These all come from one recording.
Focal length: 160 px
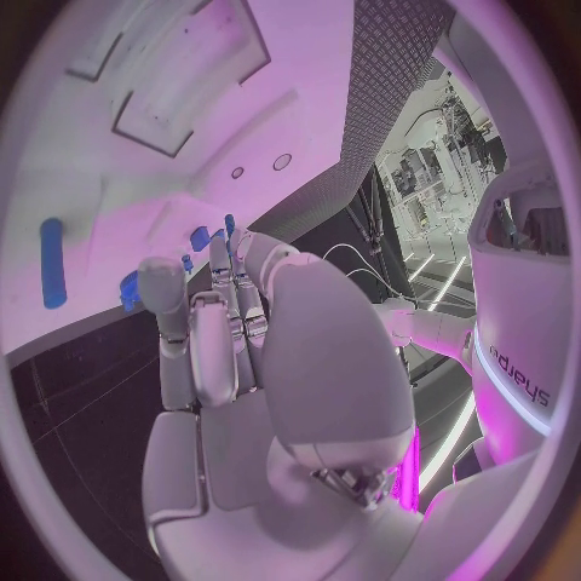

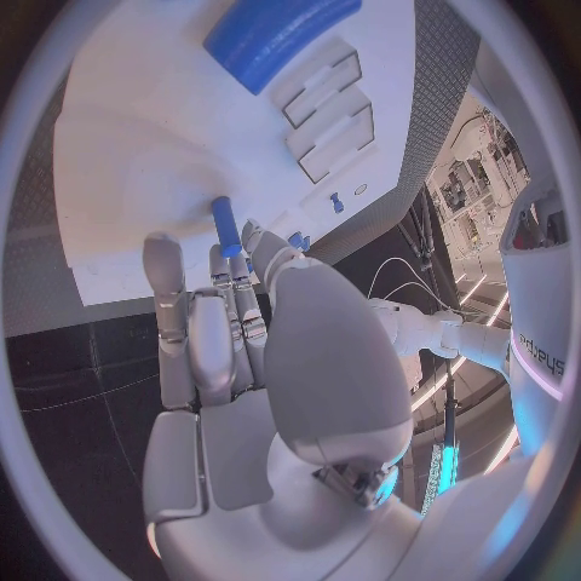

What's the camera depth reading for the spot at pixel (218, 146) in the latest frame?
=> about 9.2 centimeters
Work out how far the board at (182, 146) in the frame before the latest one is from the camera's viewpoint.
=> about 6.5 centimeters
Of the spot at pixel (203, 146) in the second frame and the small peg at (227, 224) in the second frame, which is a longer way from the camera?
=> the small peg at (227, 224) in the second frame
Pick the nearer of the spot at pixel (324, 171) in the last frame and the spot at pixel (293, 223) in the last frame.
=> the spot at pixel (324, 171) in the last frame
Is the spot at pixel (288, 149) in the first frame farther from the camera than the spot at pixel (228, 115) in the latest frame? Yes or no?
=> yes
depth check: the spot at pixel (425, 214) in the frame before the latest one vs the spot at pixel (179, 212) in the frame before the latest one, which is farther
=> the spot at pixel (425, 214) in the frame before the latest one
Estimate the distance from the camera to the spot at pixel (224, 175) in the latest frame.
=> about 11.6 centimeters
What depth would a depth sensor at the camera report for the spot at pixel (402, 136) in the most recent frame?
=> about 13.5 centimeters
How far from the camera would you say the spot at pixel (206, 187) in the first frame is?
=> about 13.1 centimeters
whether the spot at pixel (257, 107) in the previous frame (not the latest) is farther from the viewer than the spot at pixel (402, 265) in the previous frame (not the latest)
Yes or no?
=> no
